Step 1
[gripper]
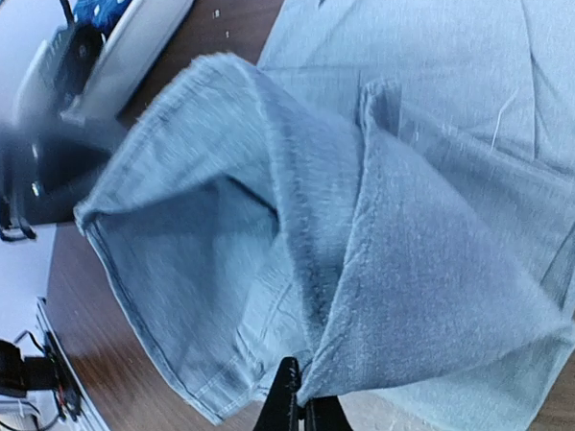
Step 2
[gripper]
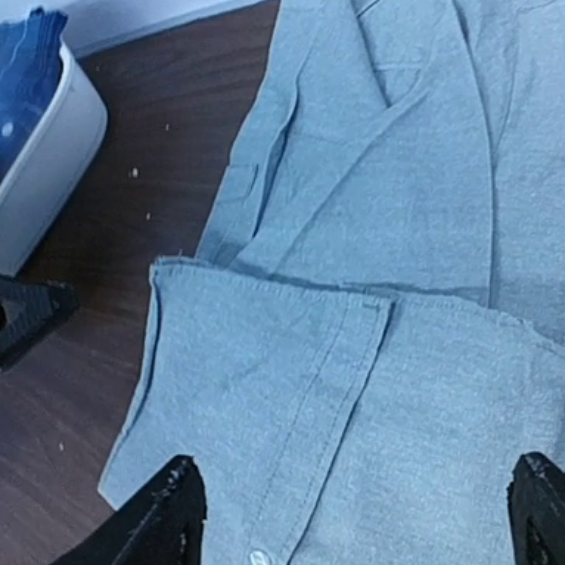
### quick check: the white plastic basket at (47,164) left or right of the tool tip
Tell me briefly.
Going by the photo, left.

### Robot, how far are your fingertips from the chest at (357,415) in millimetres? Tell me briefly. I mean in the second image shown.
144mm from the fingertips.

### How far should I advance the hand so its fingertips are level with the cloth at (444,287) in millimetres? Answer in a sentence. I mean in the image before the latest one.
It's 12mm.

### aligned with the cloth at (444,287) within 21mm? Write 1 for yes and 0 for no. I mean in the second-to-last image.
0

